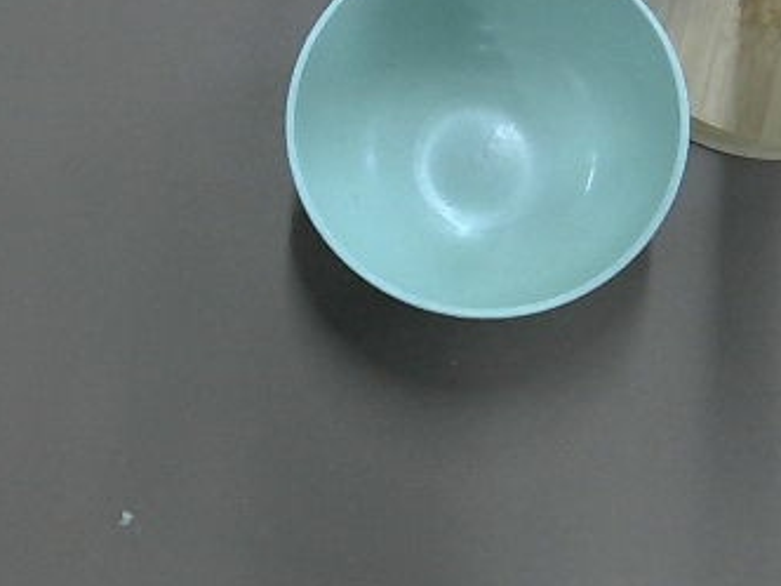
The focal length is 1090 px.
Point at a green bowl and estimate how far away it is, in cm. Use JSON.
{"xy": [488, 104], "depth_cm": 41.1}
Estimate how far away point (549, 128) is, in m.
0.406
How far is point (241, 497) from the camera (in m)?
0.403
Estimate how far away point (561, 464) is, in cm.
39.5
